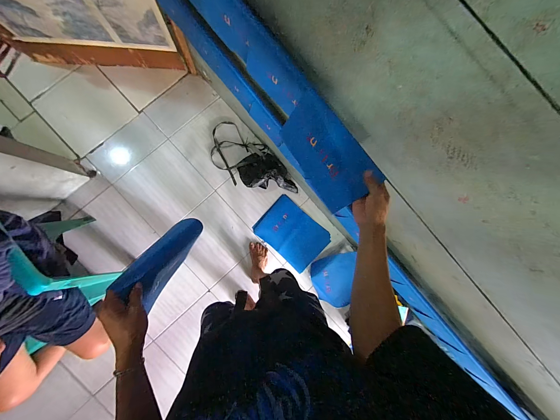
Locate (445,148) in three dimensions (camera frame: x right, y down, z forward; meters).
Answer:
(0.303, -0.112, 0.445)

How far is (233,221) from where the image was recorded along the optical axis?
1.412 meters

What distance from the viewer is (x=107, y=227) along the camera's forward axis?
131.5 centimetres

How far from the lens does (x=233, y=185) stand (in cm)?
142.1

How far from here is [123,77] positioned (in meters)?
1.353

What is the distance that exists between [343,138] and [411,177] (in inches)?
7.32

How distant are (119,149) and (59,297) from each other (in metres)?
0.844

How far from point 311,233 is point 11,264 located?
122.8 cm

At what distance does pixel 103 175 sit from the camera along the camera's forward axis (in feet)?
4.453

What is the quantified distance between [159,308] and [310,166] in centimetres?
117.1

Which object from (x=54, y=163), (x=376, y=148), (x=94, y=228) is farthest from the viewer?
(x=94, y=228)

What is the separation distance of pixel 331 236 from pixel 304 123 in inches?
37.94

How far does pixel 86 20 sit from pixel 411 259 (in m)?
1.692

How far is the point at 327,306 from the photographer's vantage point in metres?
1.359

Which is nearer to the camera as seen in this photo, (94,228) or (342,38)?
(342,38)

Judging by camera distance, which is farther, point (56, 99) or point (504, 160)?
point (56, 99)

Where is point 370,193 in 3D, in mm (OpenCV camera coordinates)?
(195, -35, 521)

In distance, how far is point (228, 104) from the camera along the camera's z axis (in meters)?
1.439

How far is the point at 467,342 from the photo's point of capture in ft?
3.531

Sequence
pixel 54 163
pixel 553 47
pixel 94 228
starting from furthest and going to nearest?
pixel 94 228
pixel 54 163
pixel 553 47

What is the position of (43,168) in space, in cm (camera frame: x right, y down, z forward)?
(-104.6, -18.4, 107.2)

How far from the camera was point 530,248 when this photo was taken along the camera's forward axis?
45.2 centimetres
